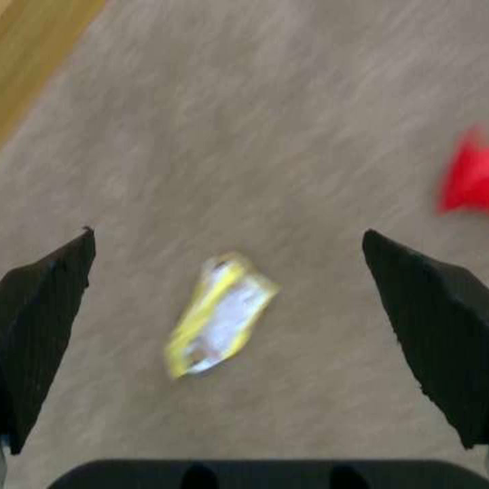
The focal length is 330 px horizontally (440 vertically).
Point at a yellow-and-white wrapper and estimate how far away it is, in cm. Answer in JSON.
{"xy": [221, 314], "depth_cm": 31.4}
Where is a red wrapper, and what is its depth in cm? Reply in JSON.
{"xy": [488, 178], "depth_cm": 26.3}
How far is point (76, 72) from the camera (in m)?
0.477
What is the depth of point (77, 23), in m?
0.496
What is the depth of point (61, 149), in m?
0.445
